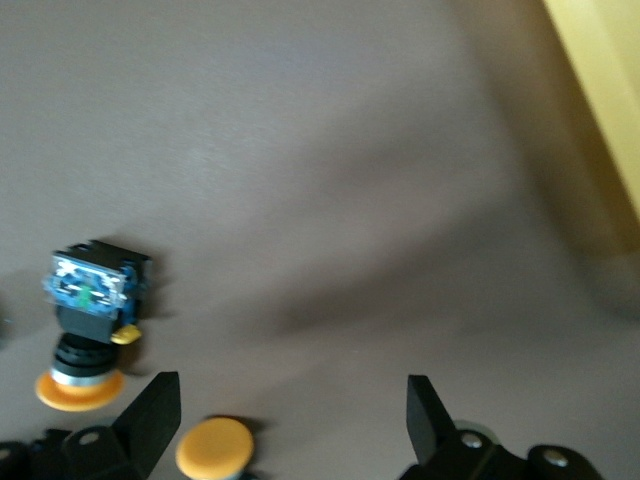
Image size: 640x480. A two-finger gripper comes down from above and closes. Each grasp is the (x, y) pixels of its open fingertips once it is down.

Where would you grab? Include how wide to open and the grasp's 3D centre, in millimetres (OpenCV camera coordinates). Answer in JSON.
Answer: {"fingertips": [[67, 224], [157, 345]], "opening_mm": 78, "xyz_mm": [-110, 24, 202]}

